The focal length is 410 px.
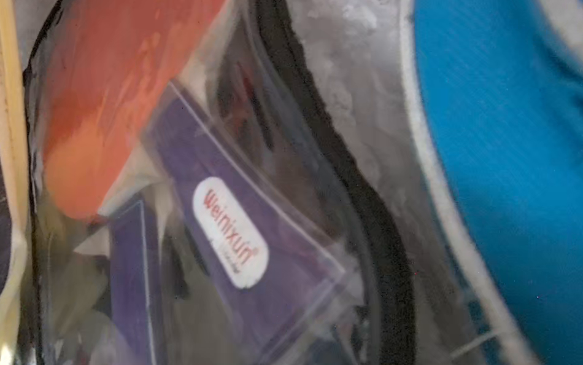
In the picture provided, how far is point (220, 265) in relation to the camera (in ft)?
0.40

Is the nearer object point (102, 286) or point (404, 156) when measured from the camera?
point (404, 156)

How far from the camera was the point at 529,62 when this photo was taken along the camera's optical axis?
0.09 meters

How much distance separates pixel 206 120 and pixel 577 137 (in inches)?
4.04

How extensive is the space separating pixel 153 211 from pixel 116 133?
46mm

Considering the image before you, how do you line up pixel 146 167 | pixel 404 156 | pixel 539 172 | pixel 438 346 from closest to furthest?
pixel 539 172 < pixel 438 346 < pixel 404 156 < pixel 146 167

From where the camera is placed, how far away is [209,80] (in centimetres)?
14.6

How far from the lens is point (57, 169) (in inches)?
8.12

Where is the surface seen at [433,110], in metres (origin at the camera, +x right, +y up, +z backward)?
(0.031, 0.014, -0.098)

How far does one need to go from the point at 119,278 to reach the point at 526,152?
140 millimetres

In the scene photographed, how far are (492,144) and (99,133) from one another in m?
0.16

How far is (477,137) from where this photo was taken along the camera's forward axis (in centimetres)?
8.9

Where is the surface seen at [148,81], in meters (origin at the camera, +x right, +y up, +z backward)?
(-0.059, 0.037, -0.168)

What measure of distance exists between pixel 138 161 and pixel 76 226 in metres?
0.05

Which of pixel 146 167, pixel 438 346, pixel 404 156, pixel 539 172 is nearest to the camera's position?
pixel 539 172

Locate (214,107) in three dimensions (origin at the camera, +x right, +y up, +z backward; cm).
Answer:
(-2.7, 2.3, -14.1)

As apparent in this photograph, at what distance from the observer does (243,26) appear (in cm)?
14.0

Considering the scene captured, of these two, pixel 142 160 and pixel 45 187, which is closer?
pixel 142 160

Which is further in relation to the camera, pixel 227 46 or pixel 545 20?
pixel 227 46

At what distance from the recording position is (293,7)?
16.9 cm

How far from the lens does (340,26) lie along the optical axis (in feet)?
0.50

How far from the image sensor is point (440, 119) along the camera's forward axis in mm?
96

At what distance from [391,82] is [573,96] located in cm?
6.0
